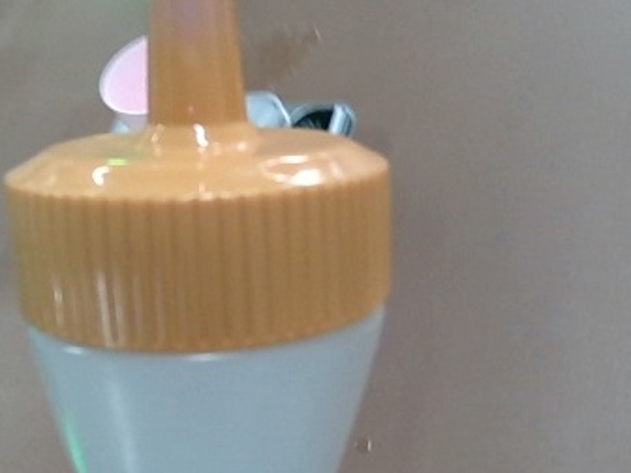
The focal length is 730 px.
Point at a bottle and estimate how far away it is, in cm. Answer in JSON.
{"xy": [203, 252], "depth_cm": 7.9}
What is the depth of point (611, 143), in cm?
48.9
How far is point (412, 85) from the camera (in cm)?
57.1
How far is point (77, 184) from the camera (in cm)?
8.1
